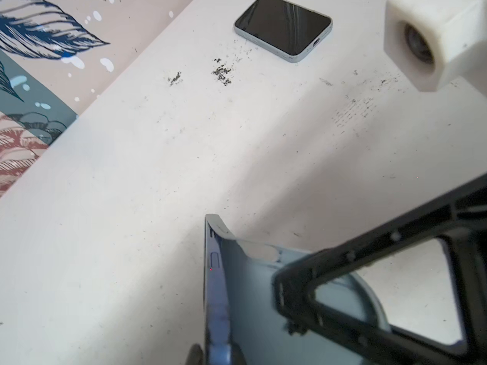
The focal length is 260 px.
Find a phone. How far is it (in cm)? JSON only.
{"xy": [285, 28], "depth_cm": 37.9}
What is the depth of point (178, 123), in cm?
41.0
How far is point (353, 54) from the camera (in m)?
0.330
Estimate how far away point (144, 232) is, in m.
0.356
